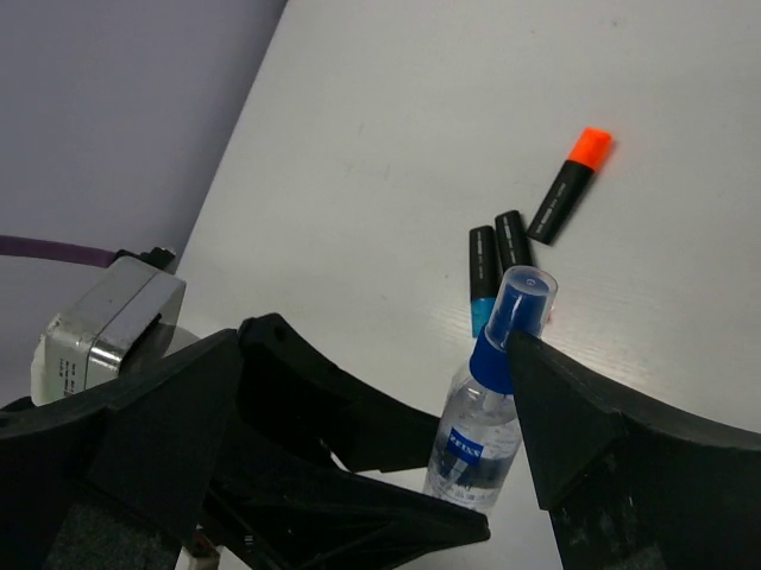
Quick one: lateral offset from the jaws to the blue cap located at (516, 315)? Round it. Answer in a sentence.
The lateral offset of the blue cap located at (516, 315) from the gripper fingertips is 5 cm to the right.
